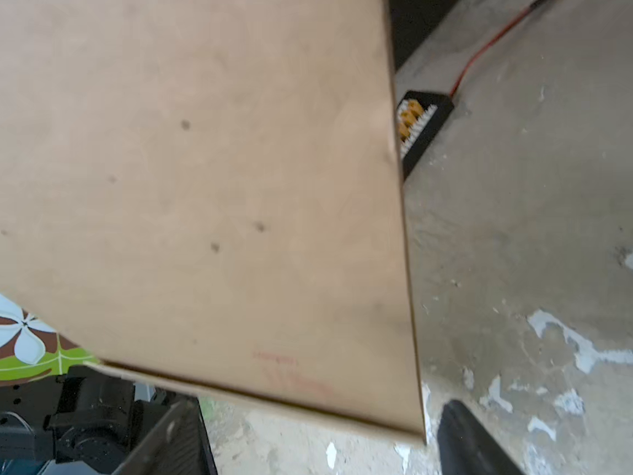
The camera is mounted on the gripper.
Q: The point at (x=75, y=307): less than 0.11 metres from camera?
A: No
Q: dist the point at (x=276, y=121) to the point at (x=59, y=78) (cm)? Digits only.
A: 5.5
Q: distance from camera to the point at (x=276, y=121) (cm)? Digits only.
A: 7.9
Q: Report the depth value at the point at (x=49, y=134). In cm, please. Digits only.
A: 10.2
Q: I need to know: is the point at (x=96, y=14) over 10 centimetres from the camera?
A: No
